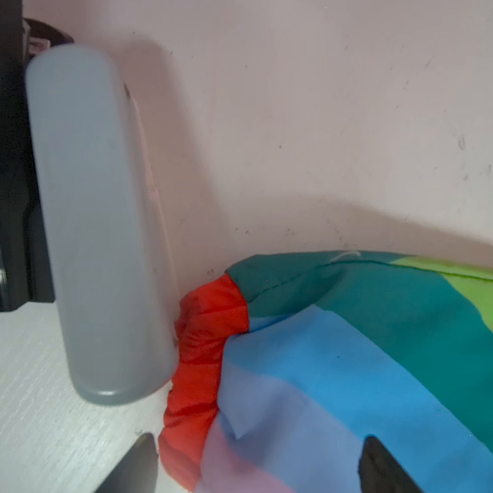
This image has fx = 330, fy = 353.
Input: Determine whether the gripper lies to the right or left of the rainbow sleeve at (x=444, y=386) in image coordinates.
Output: left
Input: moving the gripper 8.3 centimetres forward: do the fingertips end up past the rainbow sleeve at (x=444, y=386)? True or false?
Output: true
